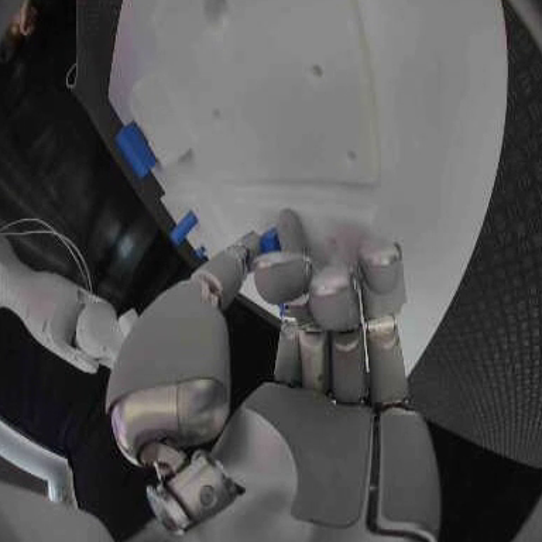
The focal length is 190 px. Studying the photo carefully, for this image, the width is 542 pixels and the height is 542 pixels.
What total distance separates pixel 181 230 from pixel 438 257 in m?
0.24

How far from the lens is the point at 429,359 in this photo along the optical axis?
0.14 meters

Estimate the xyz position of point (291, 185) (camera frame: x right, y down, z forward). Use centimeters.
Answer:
(1.3, -4.3, 11.6)

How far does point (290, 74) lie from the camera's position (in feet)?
0.21

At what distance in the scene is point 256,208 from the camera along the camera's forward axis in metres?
0.14

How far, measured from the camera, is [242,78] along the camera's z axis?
0.251 feet

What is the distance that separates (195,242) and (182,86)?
221mm

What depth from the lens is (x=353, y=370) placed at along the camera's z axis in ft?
0.27

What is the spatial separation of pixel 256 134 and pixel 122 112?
251mm

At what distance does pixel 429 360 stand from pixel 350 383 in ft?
0.41

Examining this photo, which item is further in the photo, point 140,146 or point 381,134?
point 140,146

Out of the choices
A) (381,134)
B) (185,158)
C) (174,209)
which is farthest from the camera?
(174,209)

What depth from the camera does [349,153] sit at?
0.235 feet

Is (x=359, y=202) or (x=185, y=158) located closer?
(x=359, y=202)

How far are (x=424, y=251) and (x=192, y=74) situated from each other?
0.16m

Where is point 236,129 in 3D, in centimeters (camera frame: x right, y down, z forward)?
(-2.1, -6.8, 10.3)

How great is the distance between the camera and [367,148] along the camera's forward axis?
2.57 inches

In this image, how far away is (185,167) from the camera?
185mm

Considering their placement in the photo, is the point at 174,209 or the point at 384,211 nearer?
the point at 384,211

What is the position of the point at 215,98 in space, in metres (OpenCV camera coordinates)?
(-0.033, -0.083, 0.096)

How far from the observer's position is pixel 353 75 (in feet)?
0.17

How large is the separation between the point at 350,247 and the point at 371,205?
0.02 meters

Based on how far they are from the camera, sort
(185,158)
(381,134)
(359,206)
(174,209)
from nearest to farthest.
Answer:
(381,134)
(359,206)
(185,158)
(174,209)
